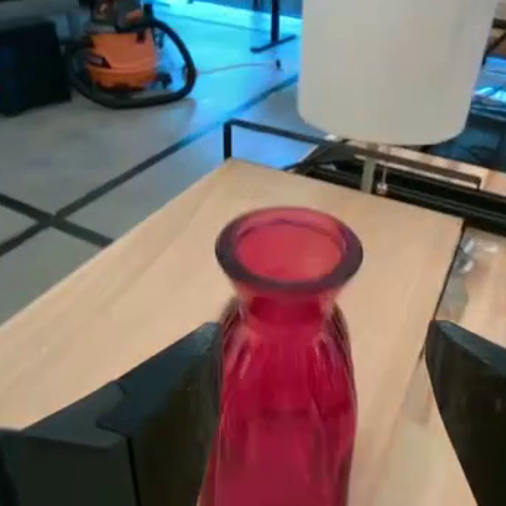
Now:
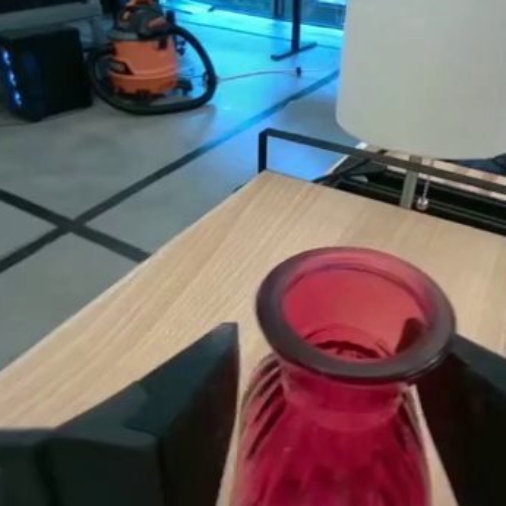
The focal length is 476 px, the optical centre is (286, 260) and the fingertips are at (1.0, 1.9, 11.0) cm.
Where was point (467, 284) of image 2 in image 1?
[409, 256]
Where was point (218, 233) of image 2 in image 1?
[183, 217]
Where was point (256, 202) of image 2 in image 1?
[221, 188]
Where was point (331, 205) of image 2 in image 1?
[294, 190]
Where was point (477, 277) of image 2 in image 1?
[419, 249]
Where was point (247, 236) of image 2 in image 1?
[211, 219]
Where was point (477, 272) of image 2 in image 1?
[420, 246]
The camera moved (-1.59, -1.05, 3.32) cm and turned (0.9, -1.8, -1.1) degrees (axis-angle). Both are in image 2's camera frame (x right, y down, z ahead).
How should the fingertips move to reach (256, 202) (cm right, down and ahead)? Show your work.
Match in image 1: (221, 188)
Lens distortion: small
With the camera's turn undone = (221, 188) rotated by (-0.9, 1.8, 1.1) degrees = (238, 195)
Shift in x = 238 - 256 = -18 px
Pixels from centre = 238 - 286 = -48 px
Depth = (focal length × move right - pixels from centre × move ahead) / shift = (476 × (-1.59) - (-48) × 3.32) / (-18) = (-756.84 - (-159.36)) / (-18) = -597.48 / (-18) = 33.2 cm
Right of the camera = (x - centre x) × depth / focal length = (256 - 286) × 33.2 / 476 = -2.1 cm
Down from the camera = (y - centre y) × depth / focal length = (202 - 260) × 33.2 / 476 = -4.0 cm
Offset = (right, down, depth) - fingertips = (-2.1, -4.0, 33.2) - (1.0, 1.9, 11.0) = (-3.1, -5.9, 22.2) cm
Between the fingers? no
